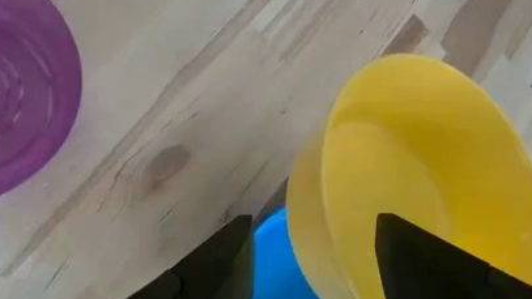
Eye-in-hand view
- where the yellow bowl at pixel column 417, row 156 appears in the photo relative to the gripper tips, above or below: above
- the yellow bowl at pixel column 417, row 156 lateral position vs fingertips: 5.7 centimetres to the right
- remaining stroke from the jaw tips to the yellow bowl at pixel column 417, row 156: 10.3 centimetres
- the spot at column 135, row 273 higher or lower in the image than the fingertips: lower
